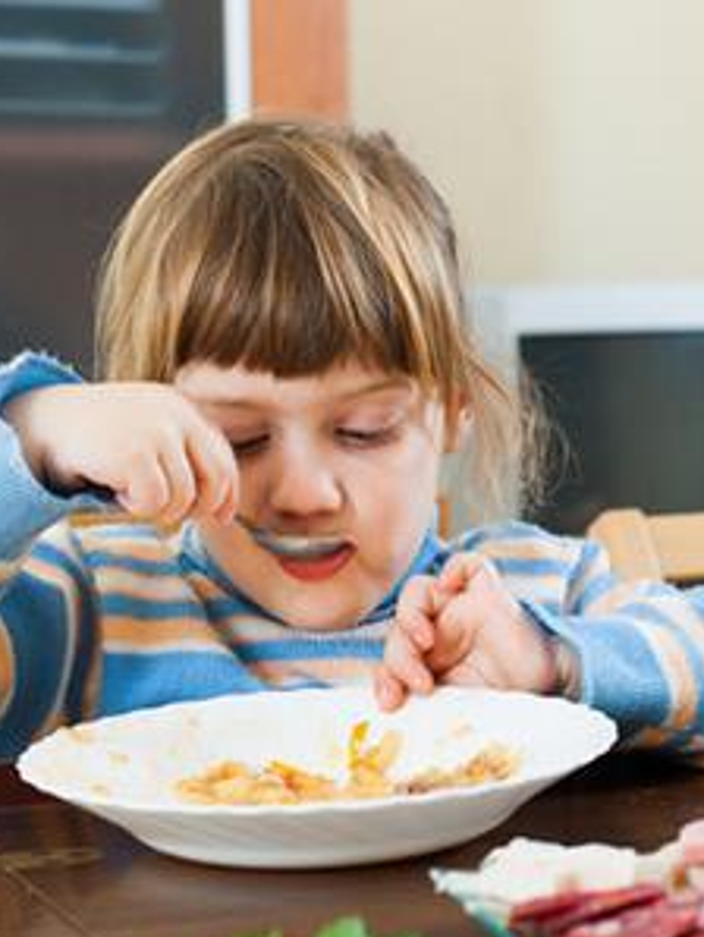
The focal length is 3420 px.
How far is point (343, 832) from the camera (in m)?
1.21
